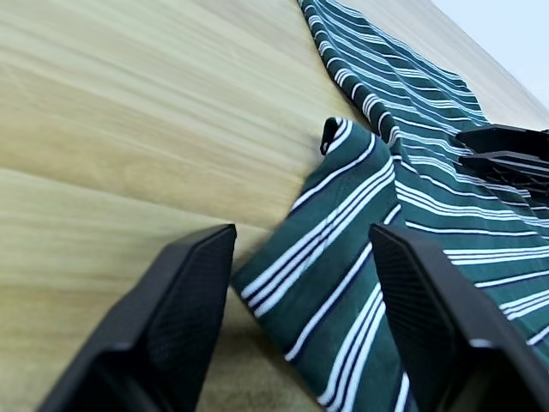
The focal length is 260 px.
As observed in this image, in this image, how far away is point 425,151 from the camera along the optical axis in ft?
0.704

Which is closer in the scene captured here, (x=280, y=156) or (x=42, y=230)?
(x=42, y=230)

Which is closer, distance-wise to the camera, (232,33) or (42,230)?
(42,230)

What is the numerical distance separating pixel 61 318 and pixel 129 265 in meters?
0.022

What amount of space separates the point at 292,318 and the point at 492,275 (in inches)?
6.42

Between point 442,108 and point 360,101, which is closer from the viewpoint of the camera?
point 360,101

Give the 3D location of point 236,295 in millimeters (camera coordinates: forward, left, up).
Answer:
(97, 16, -28)

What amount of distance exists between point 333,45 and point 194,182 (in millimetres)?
187

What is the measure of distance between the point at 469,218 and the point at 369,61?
171 millimetres

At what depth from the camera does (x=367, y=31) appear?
27.3cm

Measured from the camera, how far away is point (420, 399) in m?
0.066

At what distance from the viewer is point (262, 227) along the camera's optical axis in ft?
0.376

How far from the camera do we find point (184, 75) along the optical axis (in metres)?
0.132

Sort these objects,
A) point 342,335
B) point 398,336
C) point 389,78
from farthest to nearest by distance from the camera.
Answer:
point 389,78 → point 342,335 → point 398,336

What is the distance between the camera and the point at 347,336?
0.348 feet

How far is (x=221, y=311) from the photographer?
0.086 metres

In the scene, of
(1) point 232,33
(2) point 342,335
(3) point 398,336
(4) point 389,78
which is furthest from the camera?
(4) point 389,78

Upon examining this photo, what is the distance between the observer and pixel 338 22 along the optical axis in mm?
254

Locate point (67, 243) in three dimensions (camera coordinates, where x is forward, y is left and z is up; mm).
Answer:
(81, 66, -7)

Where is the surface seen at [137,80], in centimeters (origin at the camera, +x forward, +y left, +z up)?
(11.7, 6.4, 6.3)

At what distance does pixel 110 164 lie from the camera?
0.097 meters

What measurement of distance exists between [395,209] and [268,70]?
120 mm
